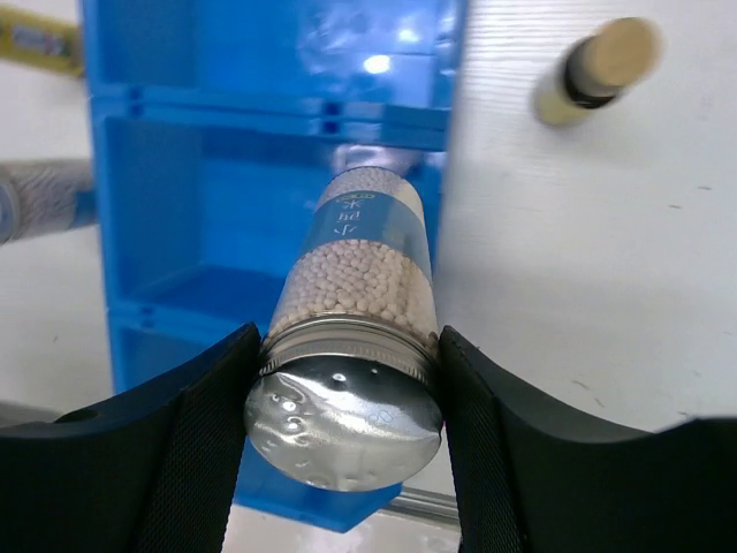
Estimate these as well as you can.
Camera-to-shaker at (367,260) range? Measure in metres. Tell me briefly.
About 0.140 m from the camera.
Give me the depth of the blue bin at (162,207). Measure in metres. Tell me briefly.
Somewhere near 0.370 m.
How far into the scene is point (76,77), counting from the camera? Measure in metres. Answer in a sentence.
I'd say 0.411 m.
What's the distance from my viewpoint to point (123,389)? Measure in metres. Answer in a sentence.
It's about 0.361 m away.
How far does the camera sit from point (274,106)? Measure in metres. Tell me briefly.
Roughly 0.273 m from the viewpoint.
